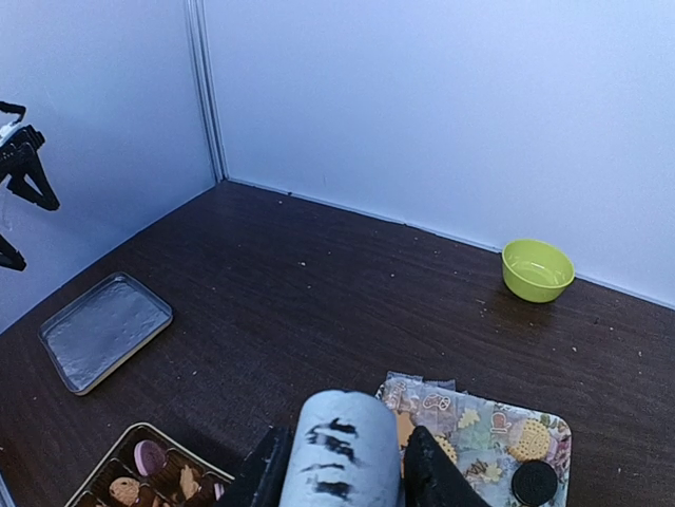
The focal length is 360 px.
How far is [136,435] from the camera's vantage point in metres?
0.265

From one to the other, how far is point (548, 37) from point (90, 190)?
82.1 cm

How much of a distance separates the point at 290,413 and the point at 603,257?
532 millimetres

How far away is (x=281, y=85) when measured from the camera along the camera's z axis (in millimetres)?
644

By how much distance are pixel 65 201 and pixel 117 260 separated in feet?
0.521

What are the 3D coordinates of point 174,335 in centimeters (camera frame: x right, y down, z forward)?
(-22.4, 11.2, 43.2)

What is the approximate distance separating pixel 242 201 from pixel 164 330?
36.2 cm

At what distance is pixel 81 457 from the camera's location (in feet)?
0.902

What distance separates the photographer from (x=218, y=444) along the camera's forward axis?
31.2 centimetres

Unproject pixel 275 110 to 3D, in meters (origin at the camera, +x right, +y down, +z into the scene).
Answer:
(-0.136, -0.284, 0.681)

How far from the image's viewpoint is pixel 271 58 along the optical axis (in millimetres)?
621

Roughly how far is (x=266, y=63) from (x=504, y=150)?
47.4 centimetres

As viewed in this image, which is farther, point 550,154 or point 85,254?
point 85,254

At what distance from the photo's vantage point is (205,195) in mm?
765

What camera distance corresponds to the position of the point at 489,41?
42.6 cm

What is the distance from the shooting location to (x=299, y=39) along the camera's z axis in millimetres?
572

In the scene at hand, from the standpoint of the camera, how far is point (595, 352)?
37.7 centimetres

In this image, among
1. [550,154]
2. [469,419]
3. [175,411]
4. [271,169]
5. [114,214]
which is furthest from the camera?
[271,169]

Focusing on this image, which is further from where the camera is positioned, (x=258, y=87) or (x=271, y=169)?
(x=271, y=169)

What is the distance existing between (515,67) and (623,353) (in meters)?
0.428

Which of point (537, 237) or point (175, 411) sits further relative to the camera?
point (537, 237)

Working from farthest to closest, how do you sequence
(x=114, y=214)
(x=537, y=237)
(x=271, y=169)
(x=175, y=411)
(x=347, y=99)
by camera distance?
1. (x=271, y=169)
2. (x=114, y=214)
3. (x=347, y=99)
4. (x=537, y=237)
5. (x=175, y=411)

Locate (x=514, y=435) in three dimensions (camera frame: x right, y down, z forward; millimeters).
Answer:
(169, 182, 293)
